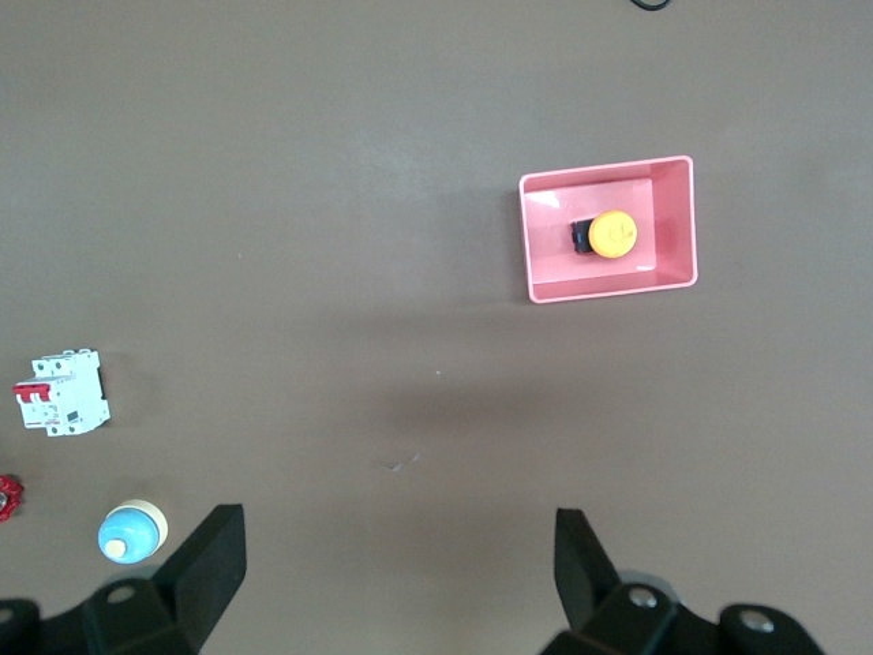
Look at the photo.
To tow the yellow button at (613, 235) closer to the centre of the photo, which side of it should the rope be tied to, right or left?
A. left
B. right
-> A
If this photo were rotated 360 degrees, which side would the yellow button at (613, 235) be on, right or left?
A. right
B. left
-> A
